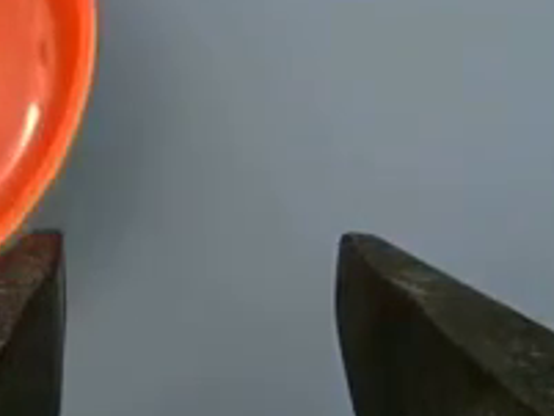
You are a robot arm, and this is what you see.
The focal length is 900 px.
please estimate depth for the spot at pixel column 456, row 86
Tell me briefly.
0.230 meters, roughly.
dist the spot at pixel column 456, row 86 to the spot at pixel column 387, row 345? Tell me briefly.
Roughly 0.147 meters.
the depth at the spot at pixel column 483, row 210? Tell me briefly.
Approximately 0.229 meters.
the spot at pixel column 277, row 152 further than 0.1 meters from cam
Yes
